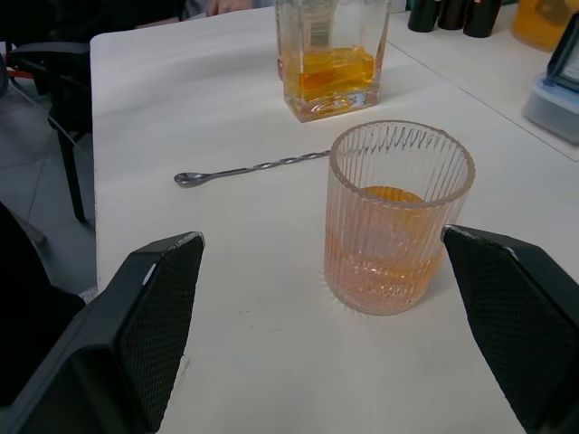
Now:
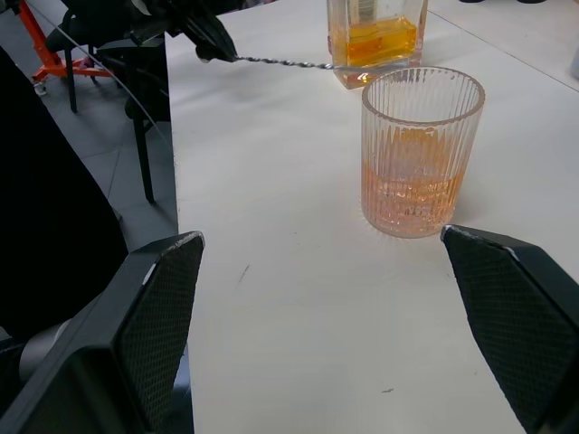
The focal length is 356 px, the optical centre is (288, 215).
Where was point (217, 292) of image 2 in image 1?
hidden
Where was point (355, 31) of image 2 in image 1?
[308, 58]
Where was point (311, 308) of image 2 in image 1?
[269, 418]
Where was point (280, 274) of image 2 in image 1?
[228, 369]
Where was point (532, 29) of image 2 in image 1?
[481, 64]
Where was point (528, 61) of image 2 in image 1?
[482, 98]
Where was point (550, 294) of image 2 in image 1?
on the gripper
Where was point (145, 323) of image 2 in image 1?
on the gripper
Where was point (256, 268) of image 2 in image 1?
[197, 361]
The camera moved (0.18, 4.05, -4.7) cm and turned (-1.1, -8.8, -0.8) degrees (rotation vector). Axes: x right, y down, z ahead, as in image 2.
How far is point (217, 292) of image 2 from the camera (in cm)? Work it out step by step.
In image 1: hidden, so can't triangulate
Depth ≈ 24.7 cm
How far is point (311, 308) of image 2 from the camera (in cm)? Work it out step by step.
In image 1: (269, 418)
Lens distortion: small
Corrected for the turn = (269, 418) rotated by (1.1, 8.8, 0.8) degrees = (321, 410)
Shift in y = 410 - 308 = 102 px
Pixels from centre = 410 - 215 = 195 px
Depth = (focal length × move down - pixels from centre × move ahead) / shift = (356 × 4.05 - 195 × (-4.7)) / 102 = (1441.8 - (-916.5)) / 102 = 2358.3 / 102 = 23.1 cm
